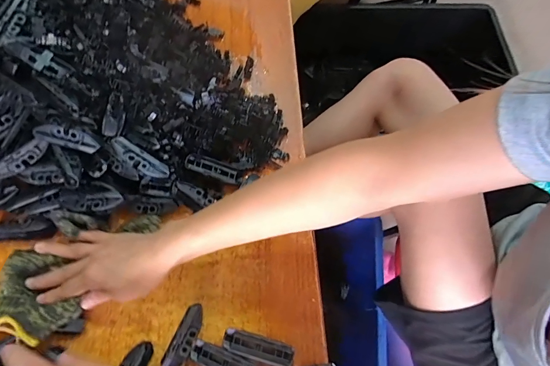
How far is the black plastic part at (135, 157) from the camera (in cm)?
39.3
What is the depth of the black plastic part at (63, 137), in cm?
38.4
